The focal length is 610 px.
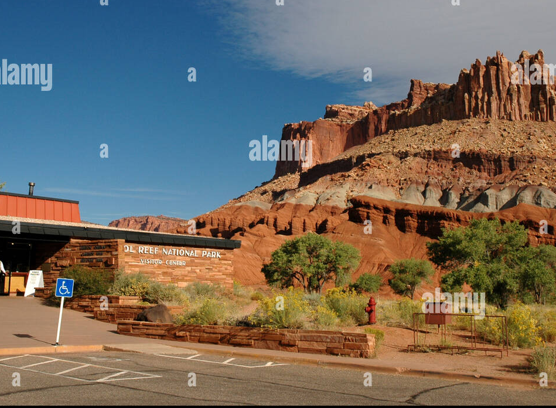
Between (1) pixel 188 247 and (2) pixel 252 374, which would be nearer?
(2) pixel 252 374

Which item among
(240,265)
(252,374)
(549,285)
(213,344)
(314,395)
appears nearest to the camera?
(314,395)

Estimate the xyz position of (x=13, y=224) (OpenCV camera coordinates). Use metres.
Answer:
(-11.21, 0.88, 26.06)

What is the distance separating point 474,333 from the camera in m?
17.7

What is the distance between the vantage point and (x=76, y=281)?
78.8 ft

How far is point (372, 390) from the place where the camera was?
1009 cm

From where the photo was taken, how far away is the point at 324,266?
165 ft

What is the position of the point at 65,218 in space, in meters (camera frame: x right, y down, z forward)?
(-14.16, 0.95, 40.98)

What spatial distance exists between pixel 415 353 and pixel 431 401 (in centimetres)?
572

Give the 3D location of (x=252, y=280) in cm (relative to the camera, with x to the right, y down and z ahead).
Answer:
(-298, 904, 7289)

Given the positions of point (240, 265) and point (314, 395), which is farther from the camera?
point (240, 265)

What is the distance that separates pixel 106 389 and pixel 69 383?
853 millimetres

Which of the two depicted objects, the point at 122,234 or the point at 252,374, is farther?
the point at 122,234

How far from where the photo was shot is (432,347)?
15434 millimetres

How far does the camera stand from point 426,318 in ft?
49.1

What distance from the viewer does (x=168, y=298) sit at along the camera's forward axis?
22.6 m

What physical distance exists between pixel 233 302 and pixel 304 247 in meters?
28.0

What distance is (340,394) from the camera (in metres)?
9.66

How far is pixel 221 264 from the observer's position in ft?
105

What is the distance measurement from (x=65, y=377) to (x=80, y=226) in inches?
977

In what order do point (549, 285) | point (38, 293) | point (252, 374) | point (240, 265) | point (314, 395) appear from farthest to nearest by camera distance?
point (240, 265), point (549, 285), point (38, 293), point (252, 374), point (314, 395)

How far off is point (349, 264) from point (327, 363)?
130ft
